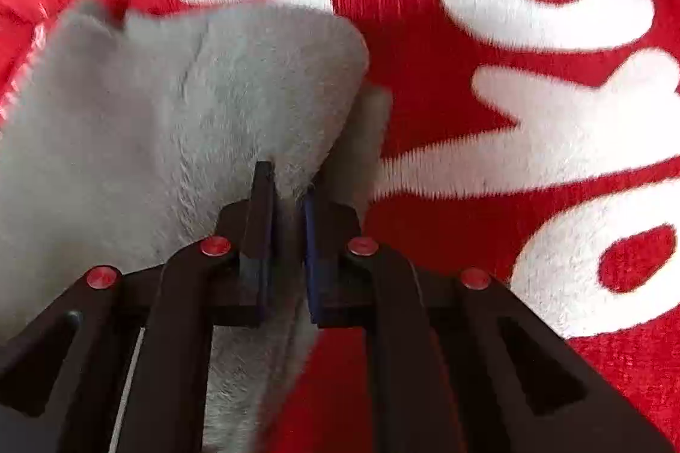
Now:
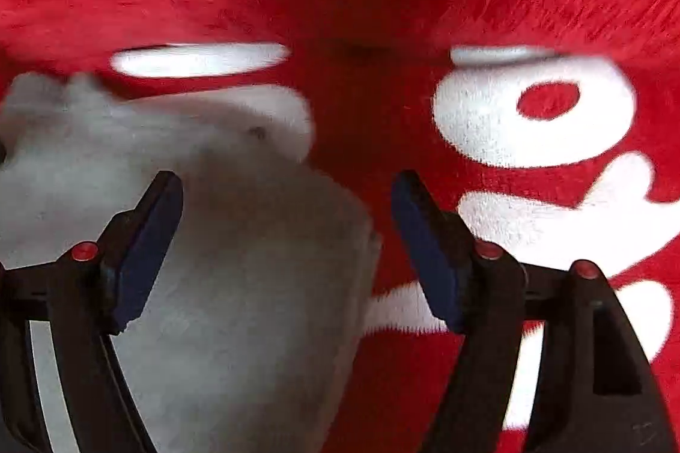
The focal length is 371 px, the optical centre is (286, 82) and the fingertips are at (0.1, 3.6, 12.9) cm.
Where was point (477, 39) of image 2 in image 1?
out of view
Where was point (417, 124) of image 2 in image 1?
[428, 6]
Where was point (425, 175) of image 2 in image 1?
[435, 48]
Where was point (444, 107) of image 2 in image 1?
out of view
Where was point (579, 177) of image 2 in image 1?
[599, 63]
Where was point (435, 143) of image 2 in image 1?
[446, 22]
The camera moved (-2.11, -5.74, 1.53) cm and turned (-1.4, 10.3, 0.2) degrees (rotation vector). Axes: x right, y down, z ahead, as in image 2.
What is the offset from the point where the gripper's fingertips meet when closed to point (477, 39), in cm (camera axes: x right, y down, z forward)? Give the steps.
Match in image 1: out of view, so can't triangulate
Estimated depth ≈ 15.0 cm
Right of the camera ≈ 8.6 cm
Down from the camera ≈ -1.9 cm
From the fingertips = (right, down, depth) - fingertips = (8.6, -1.9, 15.0) - (0.1, 3.6, 12.9) = (8.5, -5.5, 2.1) cm
Is that point where the fingertips would close? no
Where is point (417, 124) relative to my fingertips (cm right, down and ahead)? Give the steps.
Match in image 1: (428, 6)
Lens distortion: small
Corrected for the turn = (428, 6) rotated by (1.4, -10.3, -0.2) degrees = (356, 0)
Parallax in y = 0 - 124 = -124 px
Pixels from centre = 0 - 82 = -82 px
Depth = (focal length × move down - pixels from centre × move ahead) / parallax = (371 × (-5.74) - (-82) × 1.53) / (-124) = (-2129.54 - (-125.46)) / (-124) = -2004.08 / (-124) = 16.2 cm
Right of the camera ≈ 6.0 cm
Down from the camera ≈ 1.9 cm
From the fingertips = (right, down, depth) - fingertips = (6.0, 1.9, 16.2) - (0.1, 3.6, 12.9) = (5.9, -1.7, 3.3) cm
Is that point where the fingertips would close? no
